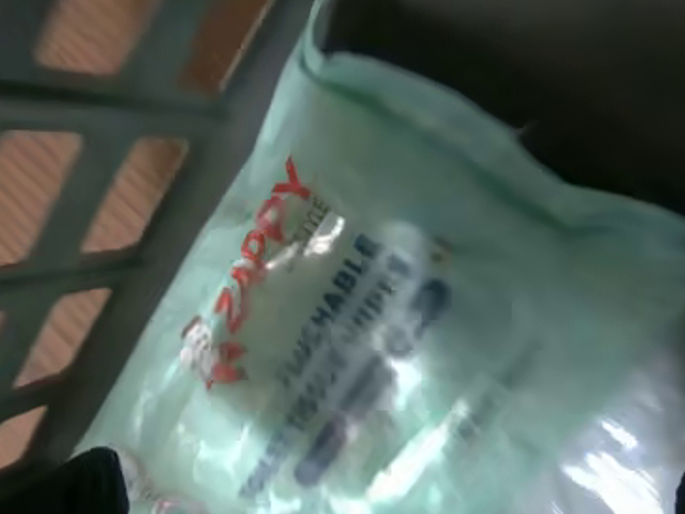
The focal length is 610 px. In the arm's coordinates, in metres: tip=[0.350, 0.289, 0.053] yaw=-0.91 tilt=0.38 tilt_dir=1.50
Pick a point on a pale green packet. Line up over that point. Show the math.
Pale green packet: pixel (392, 287)
Where the gripper would land: (412, 445)
Gap right in the image ~ -0.004 m
Gap up in the image ~ 0.028 m
Image right, in the arm's axes = (cos(yaw), sin(yaw)) = (cos(-0.91), sin(-0.91)) = (0.614, -0.790)
Image up, in the arm's axes = (-sin(yaw), cos(yaw)) = (0.790, 0.614)
Move = gap right * image right + gap up * image up = -0.004 * (0.614, -0.790) + 0.028 * (0.790, 0.614) = (0.020, 0.020) m
New position = tip + move = (0.350, 0.289) + (0.020, 0.020) = (0.370, 0.309) m
Distance to move = sqrt(0.020**2 + 0.020**2) = 0.028 m
Lined up before the move (within 0.02 m)? 0.028 >= 0.02, so no
